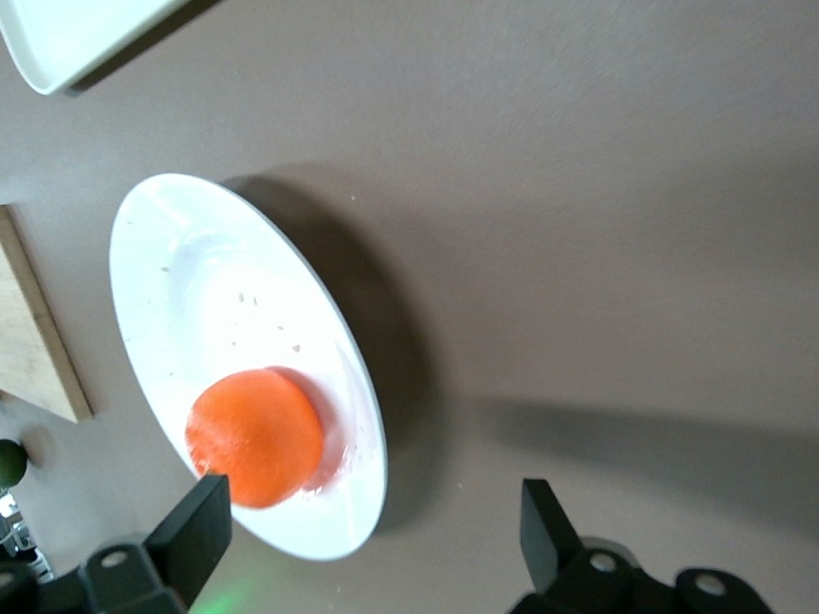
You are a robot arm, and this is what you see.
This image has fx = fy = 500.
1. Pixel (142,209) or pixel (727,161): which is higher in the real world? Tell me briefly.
The one that's higher is pixel (142,209).
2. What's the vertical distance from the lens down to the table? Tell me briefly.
The lens's height over the table is 6 in.
